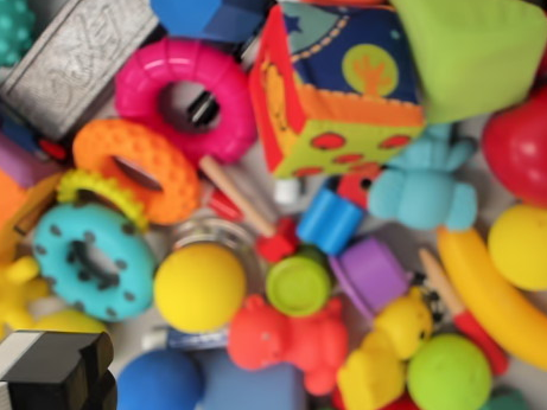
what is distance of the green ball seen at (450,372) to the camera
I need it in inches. It's roughly 16.9 inches from the lens.
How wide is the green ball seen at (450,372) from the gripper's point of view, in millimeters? 59 millimeters wide.
